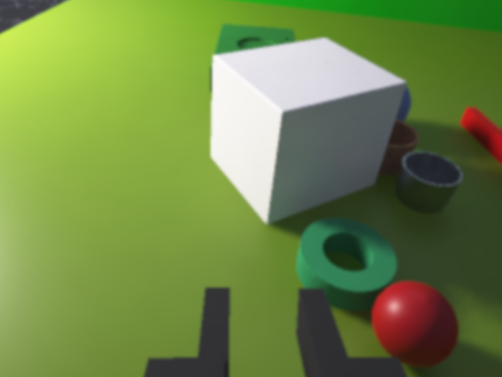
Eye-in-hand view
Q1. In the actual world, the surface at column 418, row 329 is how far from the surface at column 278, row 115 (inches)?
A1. 5

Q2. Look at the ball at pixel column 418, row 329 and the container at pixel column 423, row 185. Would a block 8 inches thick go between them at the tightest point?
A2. nope

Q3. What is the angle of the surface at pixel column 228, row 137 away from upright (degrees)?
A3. 0

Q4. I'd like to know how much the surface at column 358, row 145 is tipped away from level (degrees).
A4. 90

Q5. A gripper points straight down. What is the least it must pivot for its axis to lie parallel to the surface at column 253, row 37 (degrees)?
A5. 85

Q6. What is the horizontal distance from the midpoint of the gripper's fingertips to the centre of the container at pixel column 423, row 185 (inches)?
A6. 9

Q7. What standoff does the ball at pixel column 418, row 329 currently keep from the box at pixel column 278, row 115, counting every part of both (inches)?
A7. 4

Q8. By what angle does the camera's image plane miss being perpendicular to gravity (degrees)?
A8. 50

